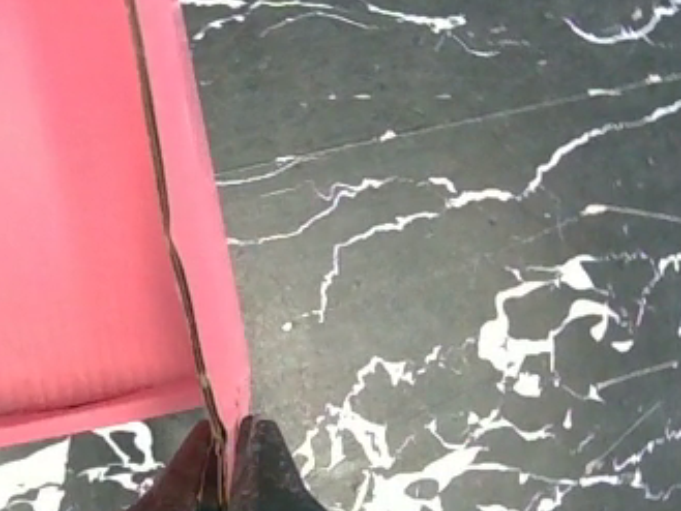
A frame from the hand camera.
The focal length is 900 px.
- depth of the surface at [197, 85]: 9.4 in.
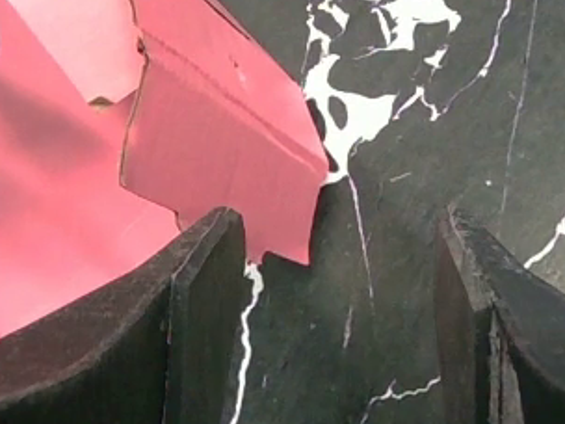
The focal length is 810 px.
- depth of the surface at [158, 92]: 5.4 in.
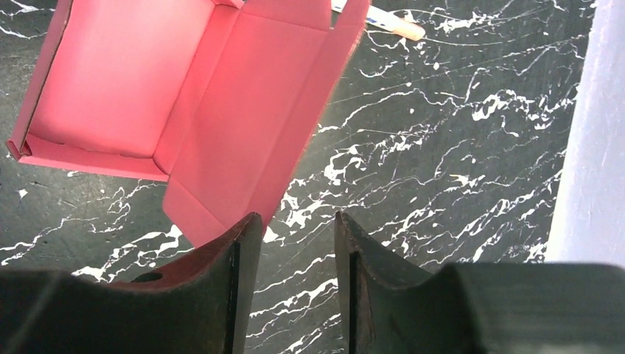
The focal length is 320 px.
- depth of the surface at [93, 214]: 8.9 in.
